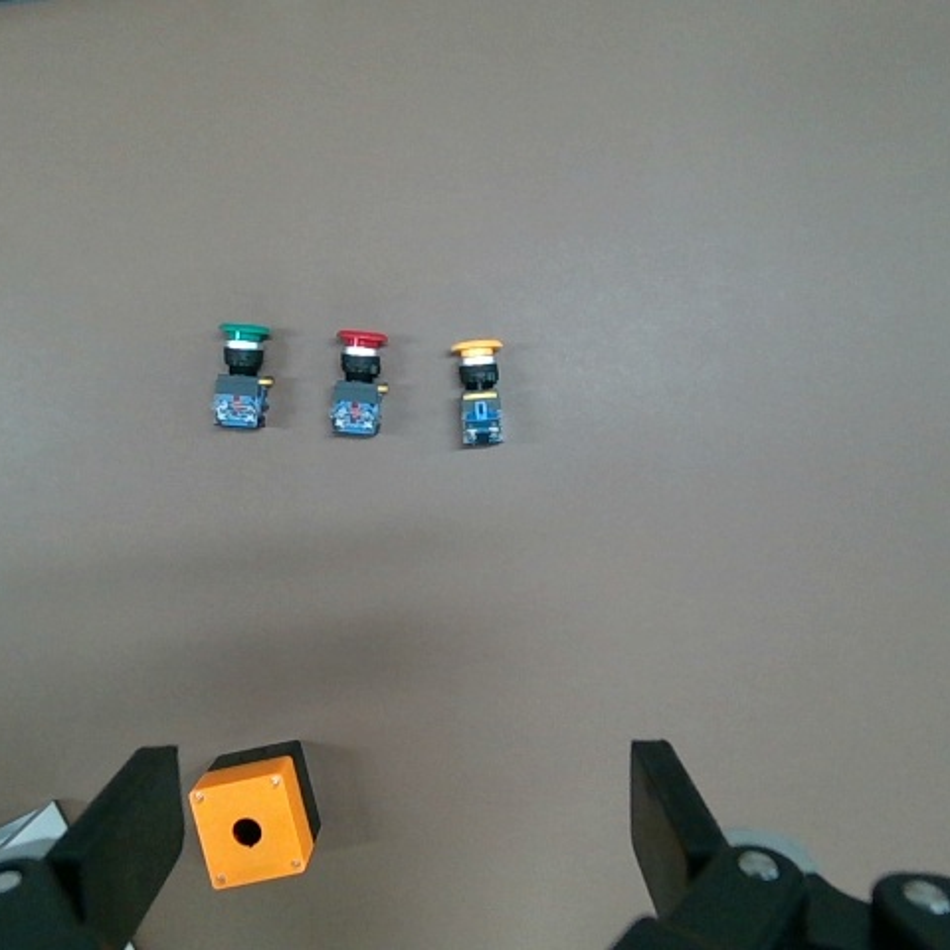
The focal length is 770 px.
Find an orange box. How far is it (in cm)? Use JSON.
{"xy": [256, 812], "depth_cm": 56.3}
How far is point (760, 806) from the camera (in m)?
0.62
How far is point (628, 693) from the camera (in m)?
0.61
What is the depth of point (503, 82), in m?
0.58
